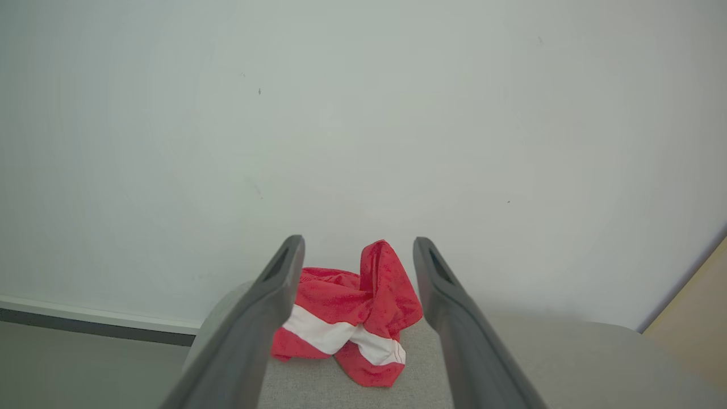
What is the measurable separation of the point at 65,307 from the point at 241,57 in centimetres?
64.8

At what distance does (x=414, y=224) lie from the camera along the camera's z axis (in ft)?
1.982

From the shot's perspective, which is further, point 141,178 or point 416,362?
point 141,178

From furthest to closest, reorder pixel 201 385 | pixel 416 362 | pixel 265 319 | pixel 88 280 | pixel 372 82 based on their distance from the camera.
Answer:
pixel 88 280, pixel 372 82, pixel 416 362, pixel 265 319, pixel 201 385

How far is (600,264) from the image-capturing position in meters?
0.712

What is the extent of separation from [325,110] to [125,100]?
325 mm

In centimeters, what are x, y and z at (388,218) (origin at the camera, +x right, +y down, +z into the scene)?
(5.2, -1.6, 59.0)

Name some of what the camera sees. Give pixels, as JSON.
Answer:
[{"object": "grey upholstered seat", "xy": [539, 363]}]

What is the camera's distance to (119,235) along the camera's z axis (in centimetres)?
52.6

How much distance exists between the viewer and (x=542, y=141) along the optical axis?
0.558 meters

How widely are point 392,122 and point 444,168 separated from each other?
5.61 inches

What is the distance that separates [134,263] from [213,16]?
0.483 metres

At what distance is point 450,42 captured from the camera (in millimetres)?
462

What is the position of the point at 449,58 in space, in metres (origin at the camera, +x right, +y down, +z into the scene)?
(0.148, -0.289, 0.474)

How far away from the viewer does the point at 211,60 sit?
43.3 centimetres

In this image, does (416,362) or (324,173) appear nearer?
(416,362)

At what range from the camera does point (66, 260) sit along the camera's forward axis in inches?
20.93

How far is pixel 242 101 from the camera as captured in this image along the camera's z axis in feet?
1.520
